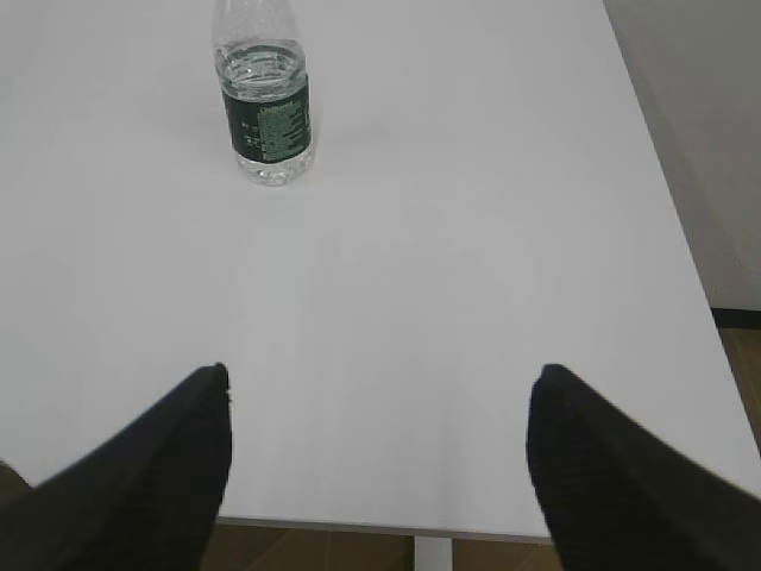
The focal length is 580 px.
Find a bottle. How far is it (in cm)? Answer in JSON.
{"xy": [264, 100], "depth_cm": 39.4}
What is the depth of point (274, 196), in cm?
45.2
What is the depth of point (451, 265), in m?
0.419
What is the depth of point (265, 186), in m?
0.458
